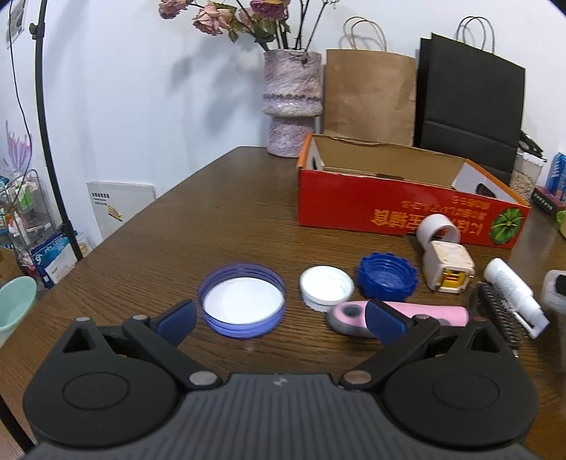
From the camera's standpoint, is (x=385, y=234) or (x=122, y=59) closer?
(x=385, y=234)

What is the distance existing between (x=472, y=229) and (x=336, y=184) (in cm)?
19.2

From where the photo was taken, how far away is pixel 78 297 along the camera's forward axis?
0.647 ft

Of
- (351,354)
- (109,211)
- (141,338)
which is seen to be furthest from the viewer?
(109,211)

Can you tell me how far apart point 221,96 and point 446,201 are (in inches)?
24.26

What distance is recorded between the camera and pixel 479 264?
251mm

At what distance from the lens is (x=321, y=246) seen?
27.9 centimetres

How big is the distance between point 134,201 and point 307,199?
33.33 inches

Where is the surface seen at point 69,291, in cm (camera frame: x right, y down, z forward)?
(-21.6, 5.6, 20.0)

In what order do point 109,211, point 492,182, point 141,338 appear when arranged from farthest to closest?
point 109,211 → point 492,182 → point 141,338

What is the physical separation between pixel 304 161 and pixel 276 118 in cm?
28.7

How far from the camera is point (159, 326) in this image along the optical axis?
0.096m

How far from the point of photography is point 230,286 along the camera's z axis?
212 millimetres

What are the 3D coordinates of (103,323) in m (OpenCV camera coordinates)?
(-0.150, 0.073, 0.177)

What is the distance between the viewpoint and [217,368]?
0.157 meters

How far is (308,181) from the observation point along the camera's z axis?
279 millimetres

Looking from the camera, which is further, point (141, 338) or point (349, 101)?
point (349, 101)

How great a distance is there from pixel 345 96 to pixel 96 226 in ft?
3.913

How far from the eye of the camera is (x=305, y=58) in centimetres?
43.5

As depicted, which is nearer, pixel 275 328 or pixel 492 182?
pixel 275 328

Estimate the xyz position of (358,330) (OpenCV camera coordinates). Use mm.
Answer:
(53, 65, 169)

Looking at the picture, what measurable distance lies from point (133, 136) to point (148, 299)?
0.788m

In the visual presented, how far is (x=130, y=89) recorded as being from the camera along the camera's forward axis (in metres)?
0.669
